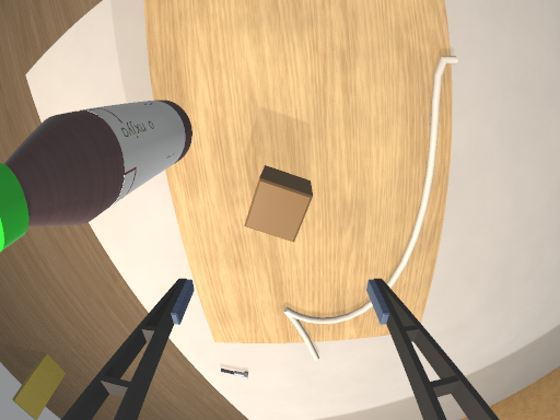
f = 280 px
Estimate the real-world distance between the bolt at 235,373 and the cube at 279,203.
A. 25.0 cm
B. 40.5 cm
C. 65.6 cm

A

Is the bolt at 235,373 nearer the camera than pixel 70,128 is?
A. No
B. Yes

A

Which one is less deep in the scene, pixel 543,325 or the bottle at 88,163?
A. the bottle at 88,163
B. pixel 543,325

A

Please report how much more distance separates the camera from pixel 529,229 than from the cube at 279,203.
A. 5.5 cm
B. 3.5 cm
C. 2.3 cm

B

Compare pixel 234,401 with pixel 452,65: which one is closer to the camera?
A. pixel 452,65
B. pixel 234,401

A

Could you check which is nearer to the camera, pixel 90,98 or pixel 360,395?
A. pixel 360,395
B. pixel 90,98

B

How much is the distance from pixel 70,128 to the bottle at 88,163?
A. 3.3 cm
B. 1.8 cm

B

